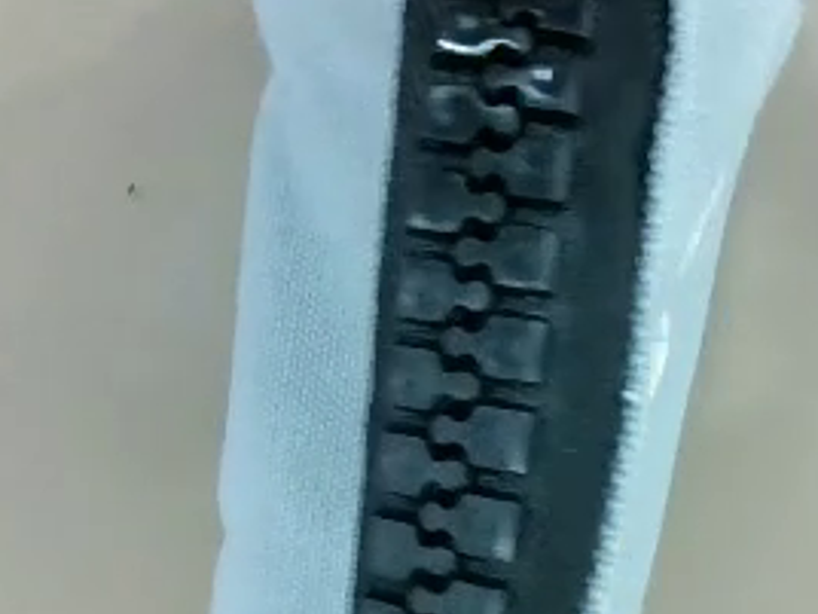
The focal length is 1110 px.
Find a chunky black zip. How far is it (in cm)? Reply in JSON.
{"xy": [535, 22], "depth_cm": 10.1}
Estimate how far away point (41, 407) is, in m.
0.19
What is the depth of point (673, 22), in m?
0.10
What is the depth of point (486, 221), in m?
0.10
